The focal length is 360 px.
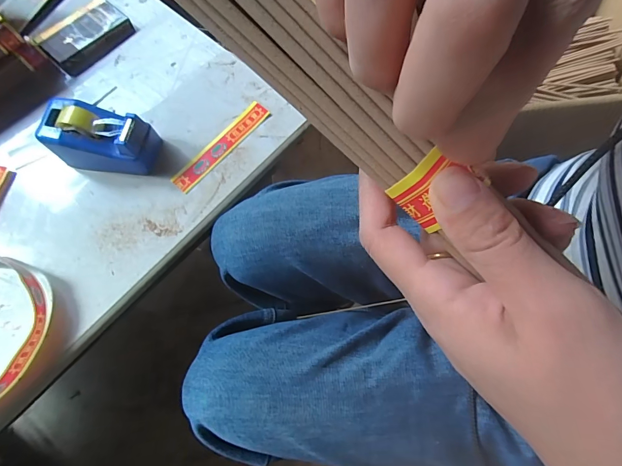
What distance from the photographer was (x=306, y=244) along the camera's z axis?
0.352 meters

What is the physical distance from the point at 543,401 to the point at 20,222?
0.467m

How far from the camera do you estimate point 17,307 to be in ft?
1.160

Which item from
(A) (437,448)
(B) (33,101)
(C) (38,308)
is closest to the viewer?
(A) (437,448)

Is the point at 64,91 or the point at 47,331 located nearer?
the point at 47,331

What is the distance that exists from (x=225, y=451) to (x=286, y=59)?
13.56 inches

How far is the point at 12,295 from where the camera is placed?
356mm

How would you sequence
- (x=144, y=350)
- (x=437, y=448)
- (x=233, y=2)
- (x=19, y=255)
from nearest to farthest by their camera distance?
(x=233, y=2) < (x=437, y=448) < (x=19, y=255) < (x=144, y=350)

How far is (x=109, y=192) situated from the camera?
38.9cm

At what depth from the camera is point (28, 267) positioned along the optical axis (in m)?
0.362

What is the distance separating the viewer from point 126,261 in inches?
14.44

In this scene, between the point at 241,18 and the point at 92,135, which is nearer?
the point at 241,18

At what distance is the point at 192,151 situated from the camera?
0.408 metres

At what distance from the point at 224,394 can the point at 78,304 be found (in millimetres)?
174

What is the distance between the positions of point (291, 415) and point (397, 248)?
23.0 centimetres

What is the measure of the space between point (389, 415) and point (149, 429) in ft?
1.915

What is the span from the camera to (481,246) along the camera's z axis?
11.5 centimetres

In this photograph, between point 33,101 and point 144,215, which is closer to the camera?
point 144,215

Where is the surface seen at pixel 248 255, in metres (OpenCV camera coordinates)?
(-0.062, 0.022, 0.353)

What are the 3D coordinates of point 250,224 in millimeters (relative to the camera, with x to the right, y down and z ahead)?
(-60, -9, 357)

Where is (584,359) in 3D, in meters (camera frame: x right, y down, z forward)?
(0.076, 0.035, 0.097)

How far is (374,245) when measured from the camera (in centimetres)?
14.4

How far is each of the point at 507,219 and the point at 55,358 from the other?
399mm
